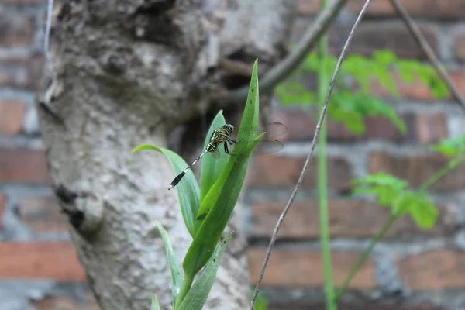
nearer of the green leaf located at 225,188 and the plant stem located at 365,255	The green leaf
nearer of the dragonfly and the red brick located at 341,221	The dragonfly
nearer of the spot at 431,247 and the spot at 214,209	The spot at 214,209
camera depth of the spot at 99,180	0.55 m
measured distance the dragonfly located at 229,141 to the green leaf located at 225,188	0.11 m
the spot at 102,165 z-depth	0.56 m
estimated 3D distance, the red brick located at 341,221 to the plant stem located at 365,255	0.17 m
